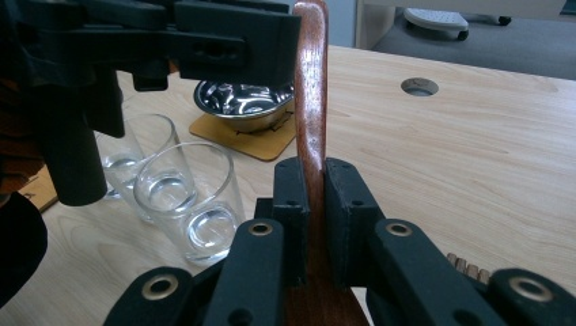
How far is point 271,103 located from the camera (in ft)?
1.28

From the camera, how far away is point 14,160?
5.76 inches

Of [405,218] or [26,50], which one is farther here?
[405,218]

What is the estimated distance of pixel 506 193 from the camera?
0.27 metres

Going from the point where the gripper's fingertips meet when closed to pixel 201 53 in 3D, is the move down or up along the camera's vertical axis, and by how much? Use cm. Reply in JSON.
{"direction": "up", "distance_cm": 4.1}

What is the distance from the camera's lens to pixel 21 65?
94 mm

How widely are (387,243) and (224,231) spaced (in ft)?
0.64

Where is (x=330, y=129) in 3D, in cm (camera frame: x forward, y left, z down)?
(36.6, -5.4, -4.1)

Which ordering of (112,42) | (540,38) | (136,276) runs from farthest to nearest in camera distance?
(540,38), (136,276), (112,42)

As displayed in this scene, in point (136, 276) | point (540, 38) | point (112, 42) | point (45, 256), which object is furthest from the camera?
point (540, 38)

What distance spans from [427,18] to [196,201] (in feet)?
6.37

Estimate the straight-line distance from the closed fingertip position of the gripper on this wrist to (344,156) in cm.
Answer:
22.5

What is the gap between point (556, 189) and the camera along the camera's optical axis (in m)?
0.27

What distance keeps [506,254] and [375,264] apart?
23.2 centimetres

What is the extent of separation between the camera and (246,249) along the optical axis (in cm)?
6.3

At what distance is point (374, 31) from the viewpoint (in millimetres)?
1706

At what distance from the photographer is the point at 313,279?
84 millimetres

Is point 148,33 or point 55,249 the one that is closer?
point 148,33

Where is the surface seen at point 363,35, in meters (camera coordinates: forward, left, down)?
(1.603, -0.417, -0.691)

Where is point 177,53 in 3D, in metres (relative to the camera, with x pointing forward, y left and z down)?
(0.091, 0.034, -0.034)

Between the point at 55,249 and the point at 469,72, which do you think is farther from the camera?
the point at 469,72

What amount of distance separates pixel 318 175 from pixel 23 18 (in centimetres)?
9.2

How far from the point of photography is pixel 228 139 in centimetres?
36.7

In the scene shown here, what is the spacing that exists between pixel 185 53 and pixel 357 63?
43.3cm

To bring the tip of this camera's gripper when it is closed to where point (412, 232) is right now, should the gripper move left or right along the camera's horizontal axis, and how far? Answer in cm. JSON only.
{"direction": "right", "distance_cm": 2.0}

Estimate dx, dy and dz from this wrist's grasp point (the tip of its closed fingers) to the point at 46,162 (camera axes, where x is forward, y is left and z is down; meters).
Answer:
(0.035, 0.129, -0.007)

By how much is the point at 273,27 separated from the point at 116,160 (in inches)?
9.83
